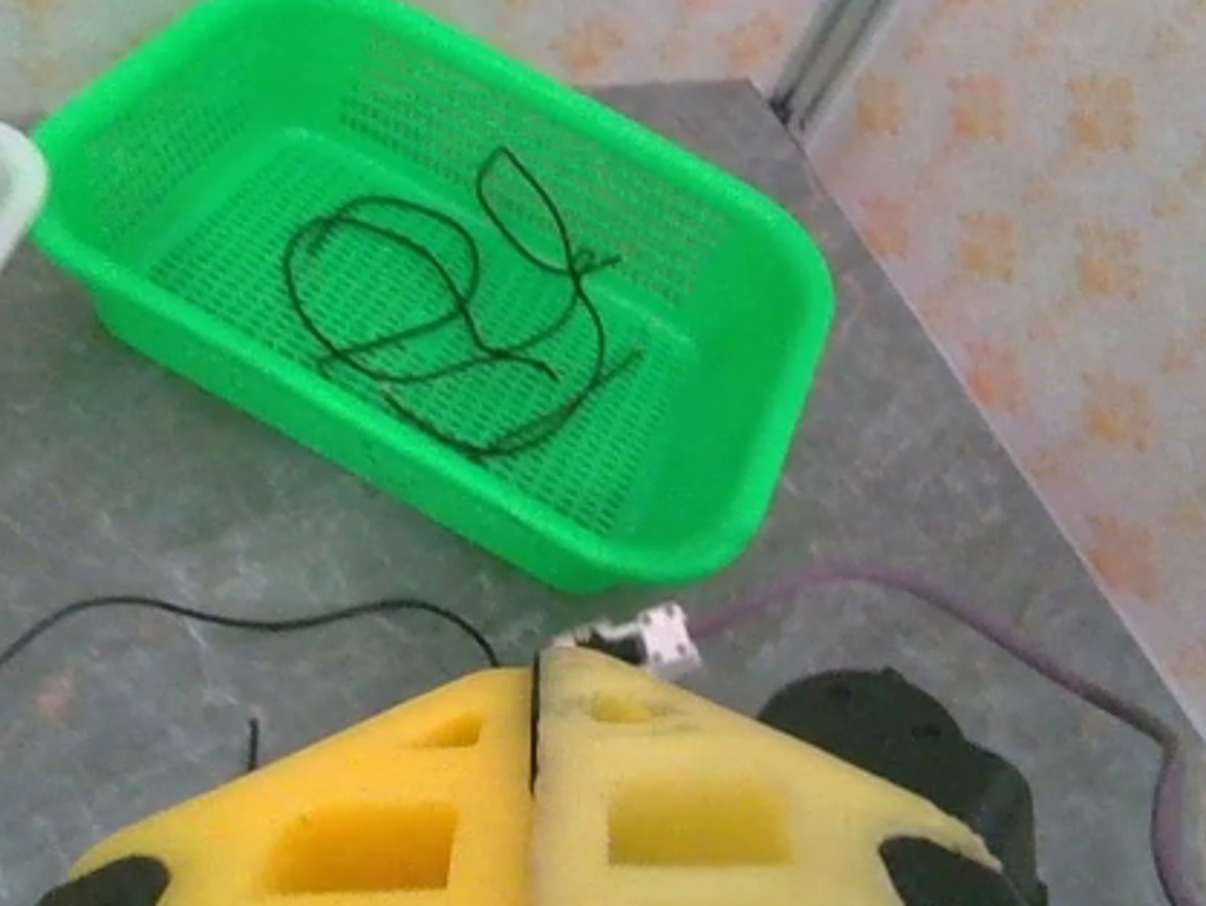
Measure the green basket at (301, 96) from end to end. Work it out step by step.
Physical size: about 37.6 cm
Endpoints: (101, 78), (783, 460)
Size in pixels = sqrt((783 - 101)^2 + (460 - 78)^2) = 782 px
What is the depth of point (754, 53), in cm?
87.4
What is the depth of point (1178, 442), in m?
0.685
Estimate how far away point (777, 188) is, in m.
0.815
